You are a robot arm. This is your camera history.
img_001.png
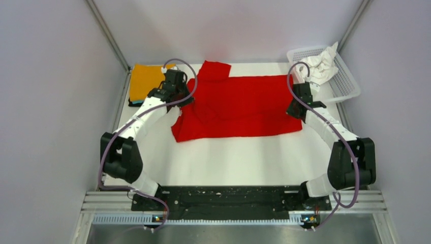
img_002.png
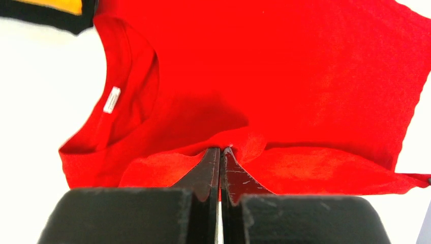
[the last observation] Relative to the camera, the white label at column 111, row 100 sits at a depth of 24 cm.
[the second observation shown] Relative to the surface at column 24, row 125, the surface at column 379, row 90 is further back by 19 cm.
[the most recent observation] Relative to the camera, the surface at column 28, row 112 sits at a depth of 22 cm.
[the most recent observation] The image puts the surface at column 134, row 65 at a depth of 25 cm.
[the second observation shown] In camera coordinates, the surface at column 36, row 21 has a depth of 21 cm.
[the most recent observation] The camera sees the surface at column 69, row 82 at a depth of 23 cm.
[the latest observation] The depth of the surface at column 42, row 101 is 23 cm.
